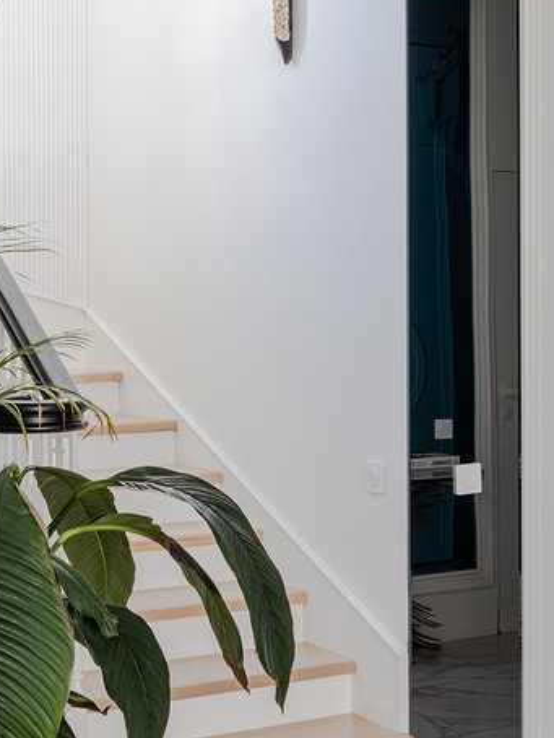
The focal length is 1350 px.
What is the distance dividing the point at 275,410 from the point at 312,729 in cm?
111

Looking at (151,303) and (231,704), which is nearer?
(231,704)

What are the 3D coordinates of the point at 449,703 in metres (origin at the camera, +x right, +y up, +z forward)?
(0.49, -0.95, 3.85)

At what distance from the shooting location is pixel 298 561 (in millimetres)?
4429

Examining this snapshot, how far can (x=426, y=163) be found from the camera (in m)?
3.80

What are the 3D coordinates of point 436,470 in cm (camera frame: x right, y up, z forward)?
(46, -29, 385)

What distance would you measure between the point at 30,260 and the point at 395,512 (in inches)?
110

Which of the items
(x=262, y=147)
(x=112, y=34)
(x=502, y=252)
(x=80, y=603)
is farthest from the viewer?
(x=112, y=34)

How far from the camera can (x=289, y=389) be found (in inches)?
176

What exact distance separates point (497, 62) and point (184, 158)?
1.62 m

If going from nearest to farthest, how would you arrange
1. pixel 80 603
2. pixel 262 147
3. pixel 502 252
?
pixel 80 603 < pixel 502 252 < pixel 262 147

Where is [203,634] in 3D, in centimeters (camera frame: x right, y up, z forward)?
(-22, -81, 415)

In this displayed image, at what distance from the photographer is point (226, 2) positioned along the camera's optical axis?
15.6 ft

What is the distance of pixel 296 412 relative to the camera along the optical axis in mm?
4440

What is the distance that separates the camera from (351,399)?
4138 millimetres

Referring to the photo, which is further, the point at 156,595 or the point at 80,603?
the point at 156,595

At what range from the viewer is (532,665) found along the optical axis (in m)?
3.95

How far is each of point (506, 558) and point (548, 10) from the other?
5.24ft

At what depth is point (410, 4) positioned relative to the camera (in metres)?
3.78

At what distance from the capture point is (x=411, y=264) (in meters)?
3.83

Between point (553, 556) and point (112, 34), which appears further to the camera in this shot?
point (112, 34)

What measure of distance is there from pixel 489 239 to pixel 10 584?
2.28 meters

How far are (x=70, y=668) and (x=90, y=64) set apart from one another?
14.6 ft
